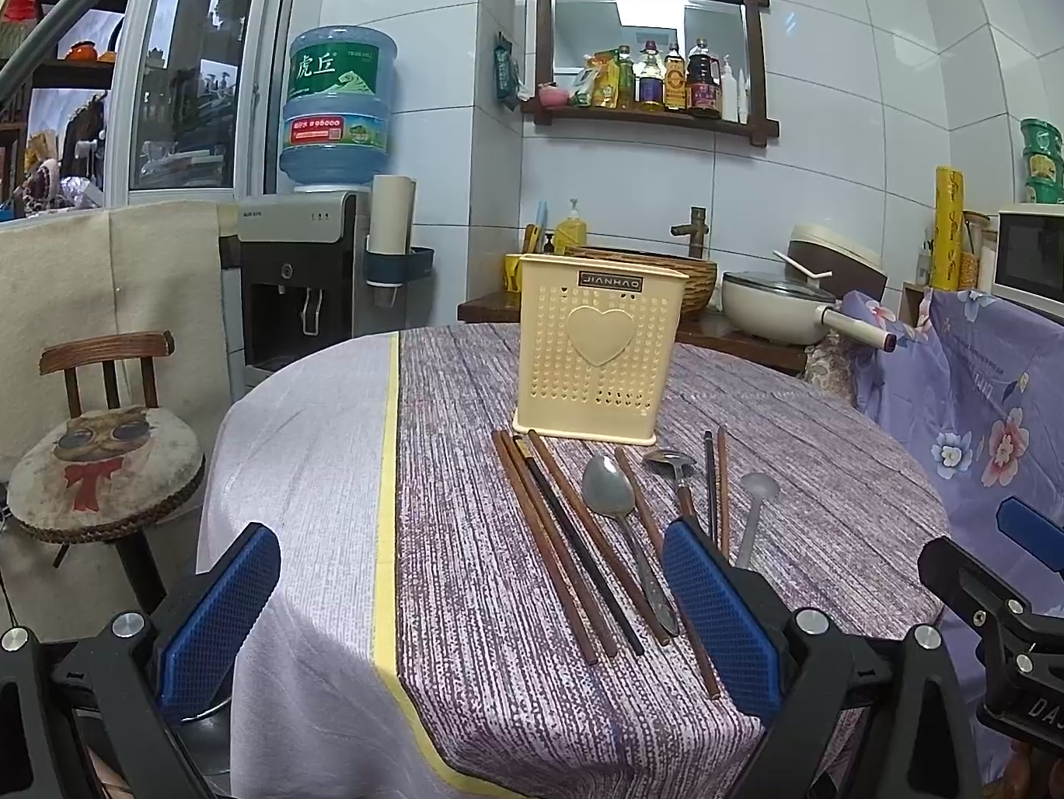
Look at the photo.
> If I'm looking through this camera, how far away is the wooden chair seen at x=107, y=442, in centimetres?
Estimated at 54.6cm.
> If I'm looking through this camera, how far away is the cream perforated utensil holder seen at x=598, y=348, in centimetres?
Estimated at 39.0cm.
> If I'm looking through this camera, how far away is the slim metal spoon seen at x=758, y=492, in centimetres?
Estimated at 32.2cm.
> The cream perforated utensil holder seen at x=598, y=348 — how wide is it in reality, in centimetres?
It's about 13.1cm across.
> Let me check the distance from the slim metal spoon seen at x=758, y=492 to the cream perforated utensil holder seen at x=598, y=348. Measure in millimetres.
The distance is about 180mm.
